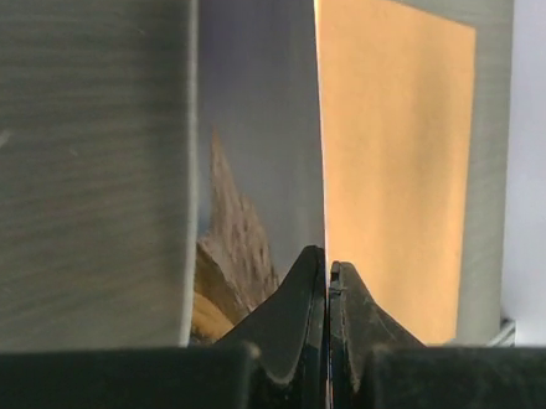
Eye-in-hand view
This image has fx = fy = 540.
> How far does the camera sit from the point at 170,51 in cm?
36.7 centimetres
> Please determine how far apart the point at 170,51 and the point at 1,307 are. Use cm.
18.6 centimetres
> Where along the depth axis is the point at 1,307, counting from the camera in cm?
31.9 centimetres
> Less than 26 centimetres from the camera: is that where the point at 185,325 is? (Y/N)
N
